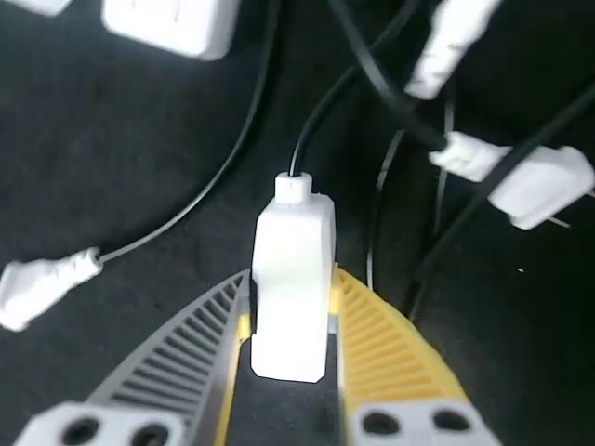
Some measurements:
Operator: Of the two, pixel [544, 138] and pixel [320, 167], which is closest to the camera?
a. pixel [544, 138]
b. pixel [320, 167]
Robot: a
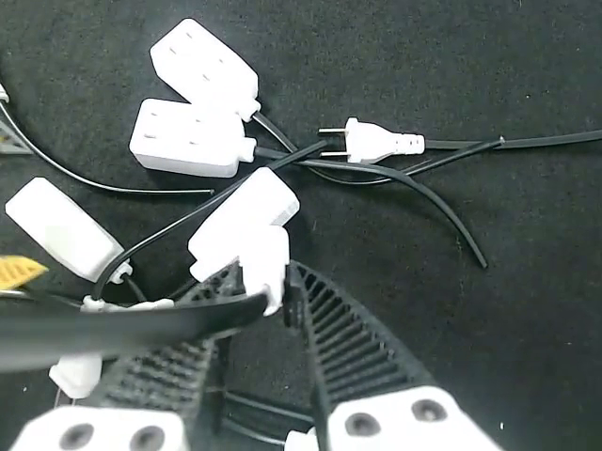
Operator: Of the two, pixel [509, 87] and pixel [294, 432], which is closest to the camera?
a. pixel [294, 432]
b. pixel [509, 87]
Robot: a
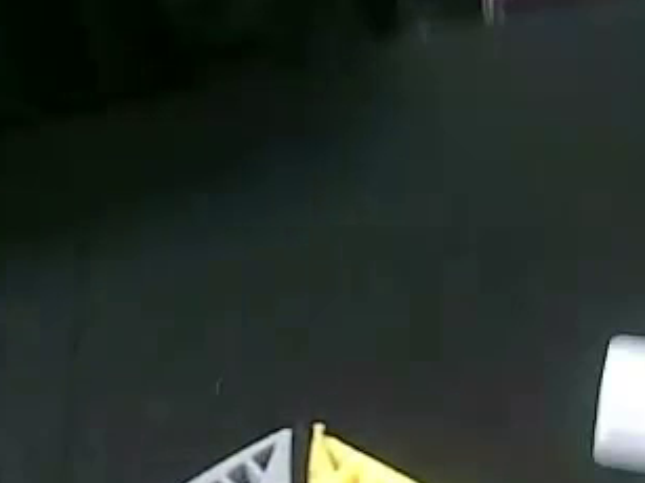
Operator: Of the two, pixel [467, 427] and pixel [597, 183], which is closest to the camera?
a. pixel [467, 427]
b. pixel [597, 183]
Robot: a
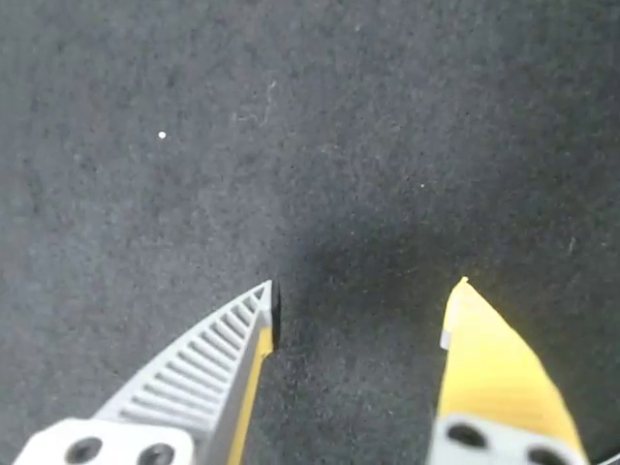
Operator: Of the two, pixel [67, 217] and pixel [199, 438], which is closest to the camera?
a. pixel [67, 217]
b. pixel [199, 438]
Robot: b
